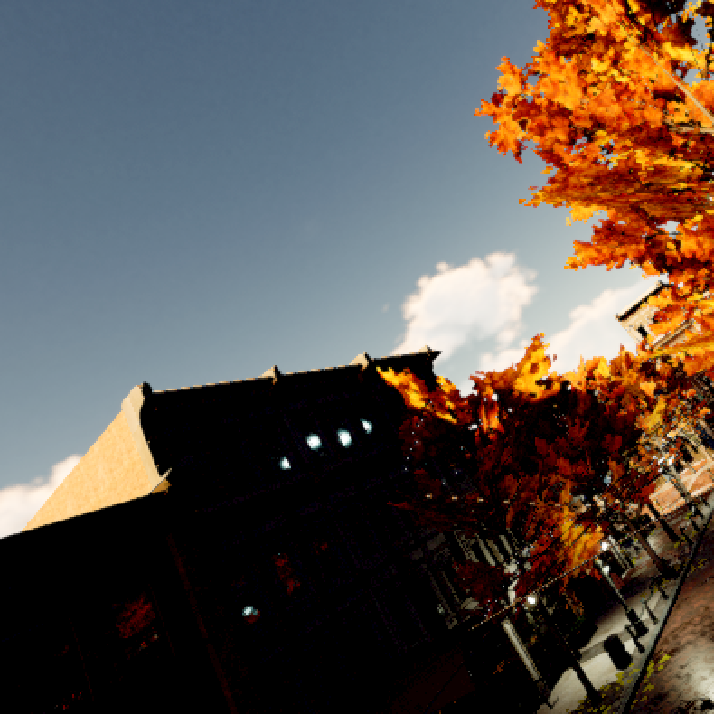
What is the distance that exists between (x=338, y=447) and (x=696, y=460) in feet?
136

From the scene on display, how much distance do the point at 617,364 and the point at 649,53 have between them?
32.8 meters

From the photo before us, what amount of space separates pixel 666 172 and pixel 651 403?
33.5m

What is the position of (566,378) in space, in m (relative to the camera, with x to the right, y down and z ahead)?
(9.77, 0.91, 26.04)

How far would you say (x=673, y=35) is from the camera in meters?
5.61

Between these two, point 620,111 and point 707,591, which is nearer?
point 620,111

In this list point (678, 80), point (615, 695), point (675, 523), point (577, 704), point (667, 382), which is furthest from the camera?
point (667, 382)

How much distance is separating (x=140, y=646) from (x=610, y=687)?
45.0ft

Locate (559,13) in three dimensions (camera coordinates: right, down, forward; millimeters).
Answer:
(4805, -8168, 12180)

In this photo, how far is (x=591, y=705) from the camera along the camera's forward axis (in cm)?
1850

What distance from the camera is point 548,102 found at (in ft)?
20.0

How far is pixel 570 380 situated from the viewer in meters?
25.9

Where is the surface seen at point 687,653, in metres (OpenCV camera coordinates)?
(9.91, 8.66, 17.47)

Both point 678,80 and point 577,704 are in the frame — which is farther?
point 577,704

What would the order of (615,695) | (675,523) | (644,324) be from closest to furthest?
1. (615,695)
2. (675,523)
3. (644,324)

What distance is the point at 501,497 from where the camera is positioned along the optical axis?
21.3 meters

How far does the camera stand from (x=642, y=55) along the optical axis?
18.3 feet

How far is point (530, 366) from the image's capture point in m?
18.9

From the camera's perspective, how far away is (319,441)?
22.9 meters

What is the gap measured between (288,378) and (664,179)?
18.0m

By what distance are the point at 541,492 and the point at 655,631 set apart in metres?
6.17

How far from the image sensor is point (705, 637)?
17.6 meters

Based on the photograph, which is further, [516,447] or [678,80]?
[516,447]
